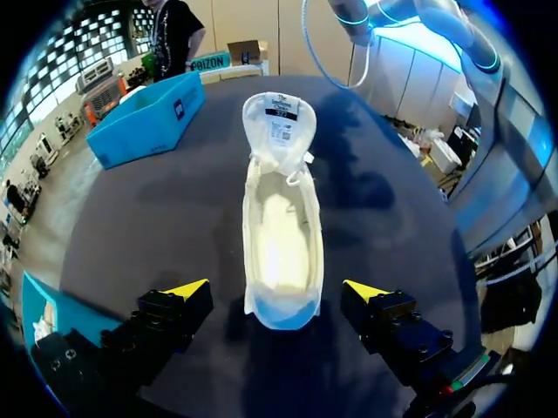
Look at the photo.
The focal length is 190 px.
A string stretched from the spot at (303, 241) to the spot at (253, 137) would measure 14.4 centimetres.
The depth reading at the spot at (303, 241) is 23.9 centimetres.
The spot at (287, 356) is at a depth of 17.4 centimetres.
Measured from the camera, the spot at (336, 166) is 34.9 centimetres away.
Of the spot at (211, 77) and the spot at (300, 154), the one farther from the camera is the spot at (211, 77).
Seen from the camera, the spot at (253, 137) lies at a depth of 18.6 centimetres.
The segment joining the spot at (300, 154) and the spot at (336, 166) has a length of 19.1 centimetres.
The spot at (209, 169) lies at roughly 35.1 centimetres from the camera.
